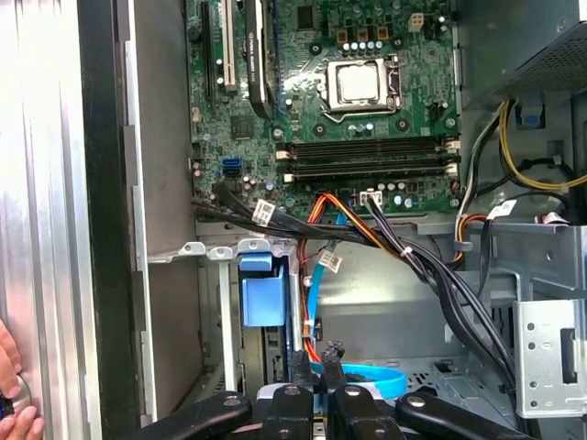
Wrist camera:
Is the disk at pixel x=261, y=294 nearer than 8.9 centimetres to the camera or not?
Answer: No
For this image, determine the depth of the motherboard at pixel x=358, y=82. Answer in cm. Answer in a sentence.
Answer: The z-distance from the camera to the motherboard at pixel x=358, y=82 is 32.8 centimetres.
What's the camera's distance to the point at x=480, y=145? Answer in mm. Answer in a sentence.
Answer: The point at x=480, y=145 appears at a camera distance of 320 millimetres.
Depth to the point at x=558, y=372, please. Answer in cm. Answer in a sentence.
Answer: From the lens, the point at x=558, y=372 is about 18.5 centimetres away.
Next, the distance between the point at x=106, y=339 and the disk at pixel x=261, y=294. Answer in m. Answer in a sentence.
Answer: As the crow flies, the point at x=106, y=339 to the disk at pixel x=261, y=294 is 0.082 metres.
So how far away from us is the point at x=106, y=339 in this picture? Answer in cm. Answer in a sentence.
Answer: The camera sees the point at x=106, y=339 at a depth of 18.4 centimetres.
